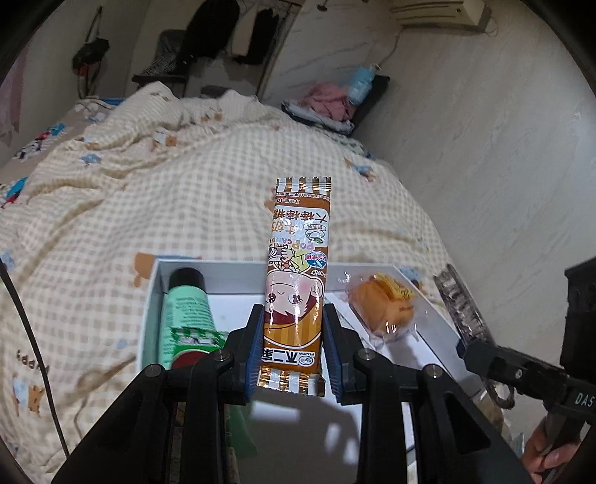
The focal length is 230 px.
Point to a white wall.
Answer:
(502, 149)

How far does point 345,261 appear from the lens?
10.69 inches

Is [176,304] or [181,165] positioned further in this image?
[181,165]

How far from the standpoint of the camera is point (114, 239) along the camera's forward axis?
0.20 meters

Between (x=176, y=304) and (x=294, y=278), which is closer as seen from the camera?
(x=294, y=278)

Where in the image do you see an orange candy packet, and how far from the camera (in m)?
(298, 268), 0.122 m

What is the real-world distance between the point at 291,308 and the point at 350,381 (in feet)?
0.17

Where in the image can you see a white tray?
(238, 270)

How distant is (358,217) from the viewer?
356 millimetres

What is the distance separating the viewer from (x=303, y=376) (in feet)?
0.33

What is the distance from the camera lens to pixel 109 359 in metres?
0.12

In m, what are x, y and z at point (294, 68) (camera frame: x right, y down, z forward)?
(0.019, -1.477, 1.375)

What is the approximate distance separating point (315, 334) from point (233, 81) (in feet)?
8.09

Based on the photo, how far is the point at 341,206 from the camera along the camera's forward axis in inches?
14.35

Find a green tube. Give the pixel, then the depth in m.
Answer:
(184,313), 0.141 m

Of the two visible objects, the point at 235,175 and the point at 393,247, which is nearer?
the point at 235,175

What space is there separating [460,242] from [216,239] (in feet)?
2.67

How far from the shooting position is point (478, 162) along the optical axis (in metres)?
0.58

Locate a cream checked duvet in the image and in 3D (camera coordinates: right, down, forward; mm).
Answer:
[149, 194], at (-188, -80, 253)

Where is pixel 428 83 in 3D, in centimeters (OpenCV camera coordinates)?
(70.7, -88.3, 77.5)

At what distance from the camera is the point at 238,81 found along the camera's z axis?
1.75 metres

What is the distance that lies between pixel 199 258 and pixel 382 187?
365mm

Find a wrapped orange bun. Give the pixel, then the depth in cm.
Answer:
(383,303), 20.6 cm
